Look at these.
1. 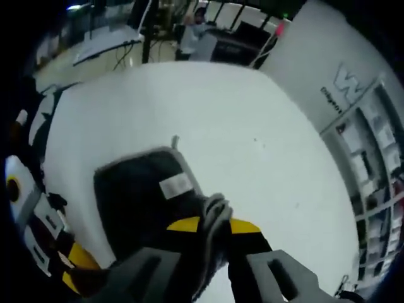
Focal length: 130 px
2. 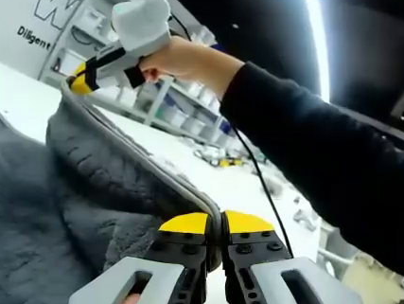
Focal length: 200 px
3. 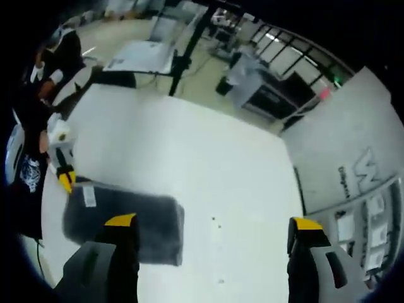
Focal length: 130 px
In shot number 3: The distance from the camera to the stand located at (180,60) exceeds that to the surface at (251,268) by 13.6cm.
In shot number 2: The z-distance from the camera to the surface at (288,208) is 85.8cm.
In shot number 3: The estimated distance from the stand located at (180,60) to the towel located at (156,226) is 64.1cm.
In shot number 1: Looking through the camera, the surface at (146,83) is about 34.1cm away.
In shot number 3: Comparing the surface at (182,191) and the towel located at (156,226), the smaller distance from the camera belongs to the towel located at (156,226).
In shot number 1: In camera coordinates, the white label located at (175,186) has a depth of 20.2cm.
